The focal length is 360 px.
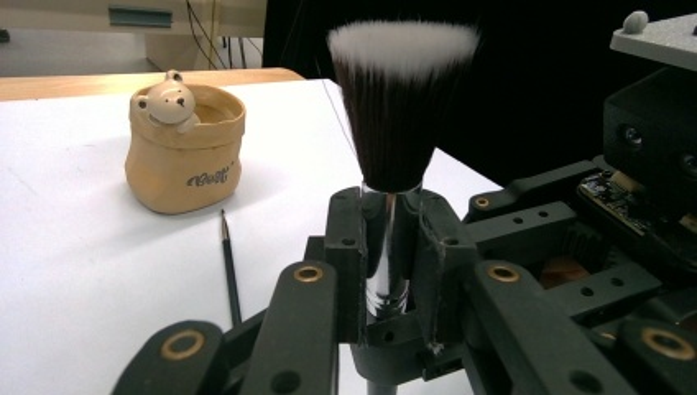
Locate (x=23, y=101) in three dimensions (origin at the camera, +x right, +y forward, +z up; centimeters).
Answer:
(-30.4, 33.2, 9.0)

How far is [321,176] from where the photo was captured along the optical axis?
1.225 ft

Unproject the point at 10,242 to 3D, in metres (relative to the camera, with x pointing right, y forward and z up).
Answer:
(-0.208, 0.218, -0.028)

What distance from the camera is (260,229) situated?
0.288 meters

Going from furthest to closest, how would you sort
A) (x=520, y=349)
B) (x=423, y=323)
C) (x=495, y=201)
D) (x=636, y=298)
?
(x=495, y=201), (x=636, y=298), (x=423, y=323), (x=520, y=349)

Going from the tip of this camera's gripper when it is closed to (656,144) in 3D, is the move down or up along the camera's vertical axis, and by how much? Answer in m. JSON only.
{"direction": "up", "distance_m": 0.025}

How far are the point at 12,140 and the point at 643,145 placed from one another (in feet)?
1.345

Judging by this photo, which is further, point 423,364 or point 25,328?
point 25,328

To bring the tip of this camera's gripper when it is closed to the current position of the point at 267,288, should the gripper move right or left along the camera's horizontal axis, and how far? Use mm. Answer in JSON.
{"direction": "left", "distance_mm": 66}

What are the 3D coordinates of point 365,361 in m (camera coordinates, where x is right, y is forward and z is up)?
(0.004, 0.092, -0.042)

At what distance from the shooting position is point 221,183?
279 millimetres

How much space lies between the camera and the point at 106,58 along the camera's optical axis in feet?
5.853

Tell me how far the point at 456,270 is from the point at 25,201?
299mm

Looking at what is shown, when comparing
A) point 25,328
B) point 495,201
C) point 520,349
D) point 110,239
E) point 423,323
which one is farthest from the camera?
point 110,239

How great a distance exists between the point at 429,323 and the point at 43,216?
0.275 m

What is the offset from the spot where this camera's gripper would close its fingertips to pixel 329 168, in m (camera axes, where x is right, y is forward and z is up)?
(-0.031, 0.276, 0.039)

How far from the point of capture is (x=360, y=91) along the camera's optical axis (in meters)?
0.069

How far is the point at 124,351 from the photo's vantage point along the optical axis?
0.188 m

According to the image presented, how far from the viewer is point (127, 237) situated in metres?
0.245

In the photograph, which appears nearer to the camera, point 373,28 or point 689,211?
point 373,28

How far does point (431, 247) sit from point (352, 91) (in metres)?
0.038

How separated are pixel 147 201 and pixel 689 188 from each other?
0.296 metres

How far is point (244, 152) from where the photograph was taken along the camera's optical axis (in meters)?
0.370

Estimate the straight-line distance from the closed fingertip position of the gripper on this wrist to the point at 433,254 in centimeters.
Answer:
3.5

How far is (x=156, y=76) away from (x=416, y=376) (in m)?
0.528

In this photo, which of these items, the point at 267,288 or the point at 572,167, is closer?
the point at 572,167

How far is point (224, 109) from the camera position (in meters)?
0.293
